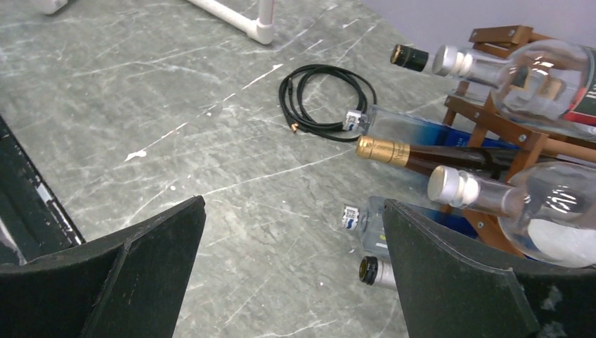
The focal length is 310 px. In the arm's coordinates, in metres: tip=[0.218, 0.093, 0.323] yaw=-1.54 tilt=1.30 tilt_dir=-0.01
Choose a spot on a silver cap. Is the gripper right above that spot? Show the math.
Silver cap: at (443, 181)
Spot straight below the gripper: (274, 271)
Offset right in the image ≈ 0.136 m
Offset up in the image ≈ 0.052 m
Image right, in the arm's axes = (cos(yaw), sin(yaw)) = (cos(-1.54), sin(-1.54)) = (0.031, -1.000)
Image up, in the arm's axes = (-sin(yaw), cos(yaw)) = (1.000, 0.031)
Move = offset right * image right + offset up * image up = 0.136 * (0.031, -1.000) + 0.052 * (1.000, 0.031) = (0.056, -0.134) m
Target = tip + move = (0.218, 0.093) + (0.056, -0.134) = (0.274, -0.041) m
Length of the move = sqrt(0.056^2 + (-0.134)^2) = 0.145 m
Lined up (within 0.02 m)? 0.145 >= 0.02, so no
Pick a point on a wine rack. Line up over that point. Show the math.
Wine rack: at (497, 40)
Spot straight below the gripper: (274, 271)
Offset right in the image ≈ 0.281 m
Offset up in the image ≈ 0.274 m
Image right, in the arm's axes = (cos(yaw), sin(yaw)) = (cos(-1.54), sin(-1.54)) = (0.031, -1.000)
Image up, in the arm's axes = (-sin(yaw), cos(yaw)) = (1.000, 0.031)
Move = offset right * image right + offset up * image up = 0.281 * (0.031, -1.000) + 0.274 * (1.000, 0.031) = (0.283, -0.273) m
Target = tip + move = (0.218, 0.093) + (0.283, -0.273) = (0.501, -0.180) m
Length of the move = sqrt(0.283^2 + (-0.273)^2) = 0.393 m
Lined up before moving (within 0.02 m)? 0.393 >= 0.02, so no
